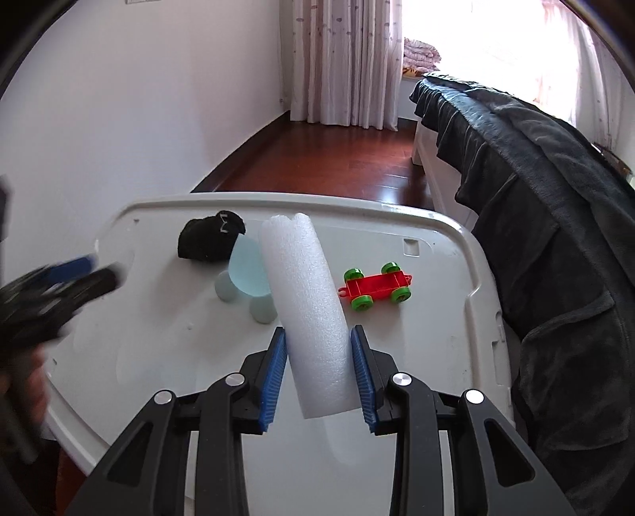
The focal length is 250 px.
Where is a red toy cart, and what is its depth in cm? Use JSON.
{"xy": [377, 292], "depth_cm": 22.5}
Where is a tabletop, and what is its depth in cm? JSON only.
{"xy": [437, 337], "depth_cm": 21.1}
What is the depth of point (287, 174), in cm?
113.8
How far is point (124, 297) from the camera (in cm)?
24.5
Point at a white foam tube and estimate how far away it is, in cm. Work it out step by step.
Pixel: (308, 302)
Opposite edges: (280, 321), (342, 306)
Size in the image = √((342 − 280)² + (321 − 306)²) = 64 px
Real size ≈ 3.3 cm
Depth = focal length × real size / size in the image = 250 × 3.3 / 64 = 12.9 cm
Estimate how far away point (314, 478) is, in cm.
13.8
